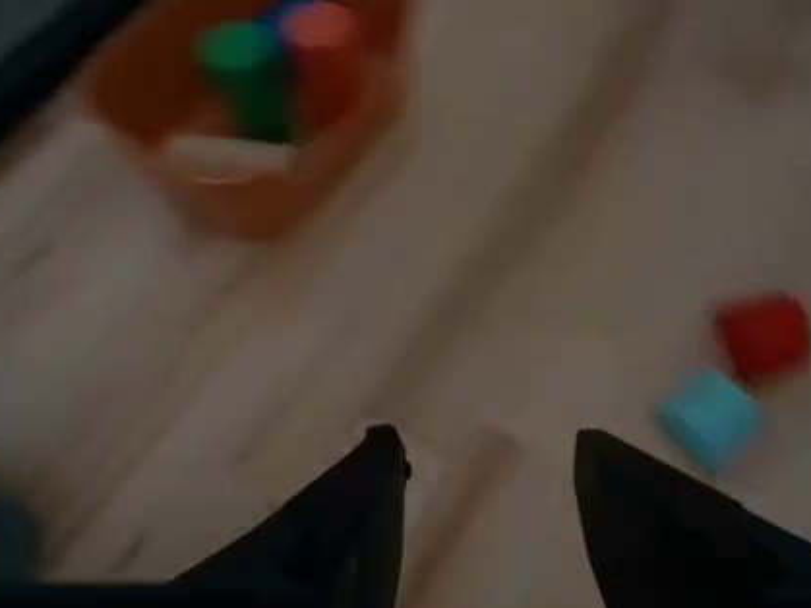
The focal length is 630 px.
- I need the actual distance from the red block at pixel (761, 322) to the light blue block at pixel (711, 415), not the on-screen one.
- Approximately 52 millimetres
